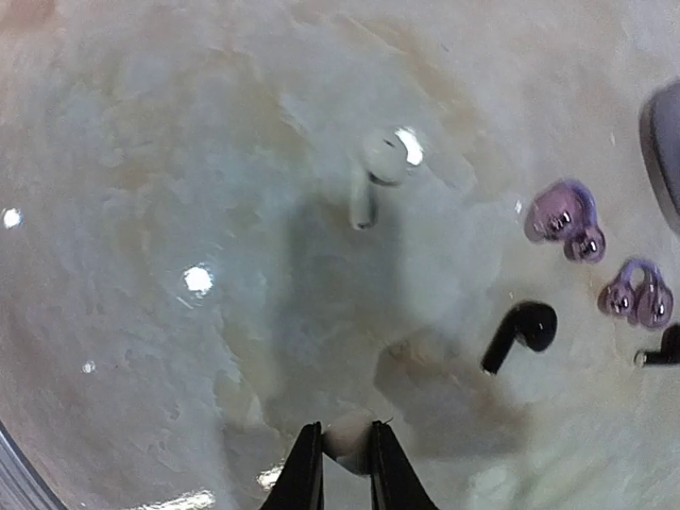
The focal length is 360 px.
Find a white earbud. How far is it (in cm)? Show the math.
Pixel: (380, 165)
Opposite edges: (358, 229), (394, 130)
Apparent span = sqrt((394 - 358)^2 + (229 - 130)^2) = 105 px
Actual span ≈ 3.4 cm
Depth = focal length * actual span / apparent span = 360 * 3.4 / 105 = 11.7 cm
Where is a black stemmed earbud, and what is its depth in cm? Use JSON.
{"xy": [529, 323], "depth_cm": 10.8}
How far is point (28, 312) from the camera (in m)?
0.14
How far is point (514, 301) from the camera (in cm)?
11.5
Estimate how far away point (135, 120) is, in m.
0.12
